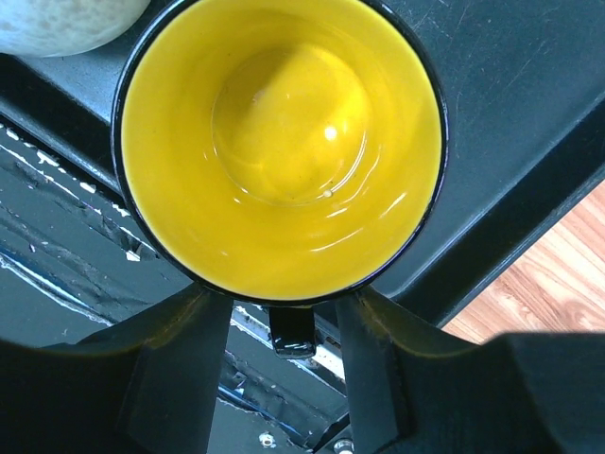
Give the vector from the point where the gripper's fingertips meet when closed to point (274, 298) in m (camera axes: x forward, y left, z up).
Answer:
(-0.040, 0.001, -0.002)

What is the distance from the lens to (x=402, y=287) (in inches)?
8.11

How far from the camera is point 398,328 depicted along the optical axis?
0.269 ft

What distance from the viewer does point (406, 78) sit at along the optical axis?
9.7 cm

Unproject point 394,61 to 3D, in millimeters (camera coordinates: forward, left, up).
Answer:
(96, -25, 43)

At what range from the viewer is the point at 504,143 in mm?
178

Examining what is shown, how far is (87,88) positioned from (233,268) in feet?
0.40

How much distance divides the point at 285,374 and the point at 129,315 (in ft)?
0.33

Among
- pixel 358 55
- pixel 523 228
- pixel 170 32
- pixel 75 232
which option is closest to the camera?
pixel 170 32

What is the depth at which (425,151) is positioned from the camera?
101 mm

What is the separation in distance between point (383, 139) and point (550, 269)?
148mm

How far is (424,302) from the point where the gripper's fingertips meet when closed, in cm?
9.1

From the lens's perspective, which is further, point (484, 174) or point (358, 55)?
point (484, 174)

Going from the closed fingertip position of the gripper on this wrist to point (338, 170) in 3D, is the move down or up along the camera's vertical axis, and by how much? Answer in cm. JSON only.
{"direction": "up", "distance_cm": 3.9}

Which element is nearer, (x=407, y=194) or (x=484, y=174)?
(x=407, y=194)

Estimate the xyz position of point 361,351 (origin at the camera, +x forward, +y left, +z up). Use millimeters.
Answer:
(89, -15, -31)

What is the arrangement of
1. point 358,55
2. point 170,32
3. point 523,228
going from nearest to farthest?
point 170,32, point 358,55, point 523,228

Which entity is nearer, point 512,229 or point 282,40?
point 282,40

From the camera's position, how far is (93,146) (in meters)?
0.16

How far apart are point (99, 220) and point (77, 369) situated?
0.17 m

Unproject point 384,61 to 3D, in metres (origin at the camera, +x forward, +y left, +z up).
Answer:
(0.100, -0.023, 0.045)

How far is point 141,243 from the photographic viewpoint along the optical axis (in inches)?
7.79

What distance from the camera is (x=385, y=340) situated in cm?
7.4

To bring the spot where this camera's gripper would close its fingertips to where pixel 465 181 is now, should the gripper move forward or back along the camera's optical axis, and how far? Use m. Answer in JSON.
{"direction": "forward", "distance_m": 0.035}

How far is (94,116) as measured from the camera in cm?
17.1

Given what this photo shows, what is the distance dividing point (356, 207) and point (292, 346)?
0.05 meters
